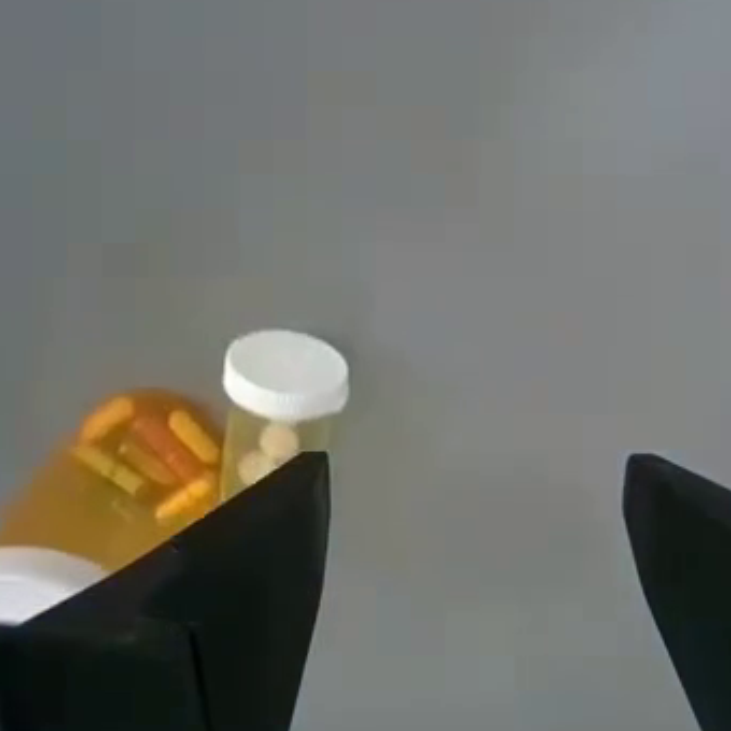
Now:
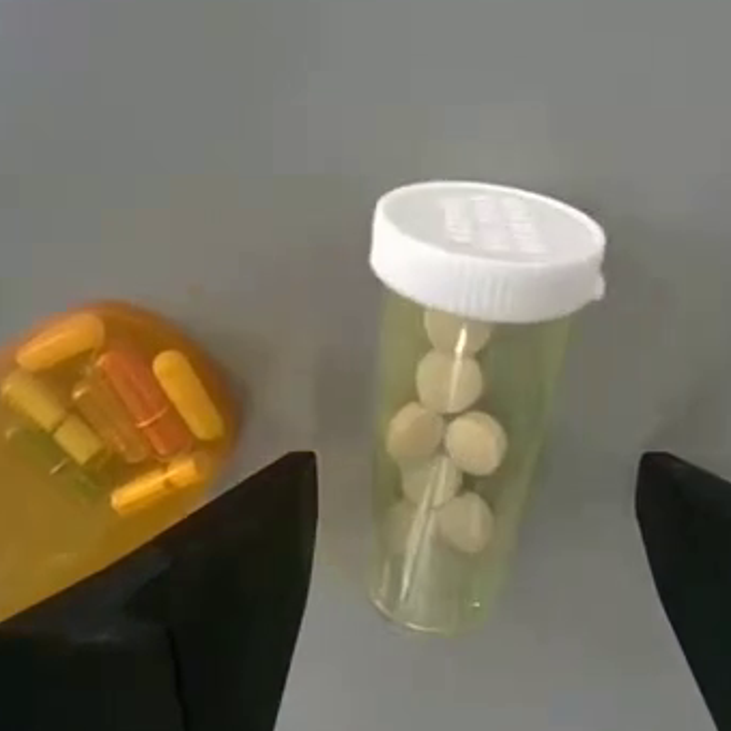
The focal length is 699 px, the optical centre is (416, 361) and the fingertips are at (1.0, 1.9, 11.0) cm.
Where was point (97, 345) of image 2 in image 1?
[129, 416]
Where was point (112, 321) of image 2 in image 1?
[137, 399]
